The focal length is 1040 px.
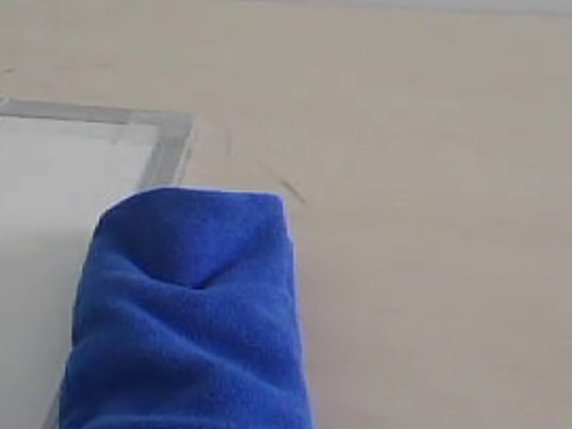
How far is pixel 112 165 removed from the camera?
500mm

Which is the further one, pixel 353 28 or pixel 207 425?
pixel 353 28

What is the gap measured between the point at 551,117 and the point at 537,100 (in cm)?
1.9

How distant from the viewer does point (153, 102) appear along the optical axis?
55.5cm

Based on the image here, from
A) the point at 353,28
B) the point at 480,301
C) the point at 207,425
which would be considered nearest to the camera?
the point at 207,425

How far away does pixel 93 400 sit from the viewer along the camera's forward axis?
0.308 meters

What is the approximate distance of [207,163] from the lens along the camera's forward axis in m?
0.505

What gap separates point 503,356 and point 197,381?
14.0 centimetres

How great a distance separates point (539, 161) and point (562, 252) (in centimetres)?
7.6

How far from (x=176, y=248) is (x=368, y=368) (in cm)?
8.6

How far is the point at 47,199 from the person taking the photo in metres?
0.475

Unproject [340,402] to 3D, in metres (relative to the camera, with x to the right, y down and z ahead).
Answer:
(0.020, 0.067, 0.369)

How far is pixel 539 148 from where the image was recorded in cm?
52.0

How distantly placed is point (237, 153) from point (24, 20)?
0.671 ft

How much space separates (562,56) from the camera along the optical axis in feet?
1.991

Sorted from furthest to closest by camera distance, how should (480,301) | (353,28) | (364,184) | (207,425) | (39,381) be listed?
(353,28), (364,184), (480,301), (39,381), (207,425)

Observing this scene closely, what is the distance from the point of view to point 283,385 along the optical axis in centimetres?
31.5

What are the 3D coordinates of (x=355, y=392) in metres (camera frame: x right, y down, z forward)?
(0.025, 0.064, 0.373)

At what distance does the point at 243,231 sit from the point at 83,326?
0.237 ft

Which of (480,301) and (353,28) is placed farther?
(353,28)

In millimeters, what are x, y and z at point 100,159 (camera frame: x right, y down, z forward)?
(-90, -26, 505)

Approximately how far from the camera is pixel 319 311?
1.351 feet
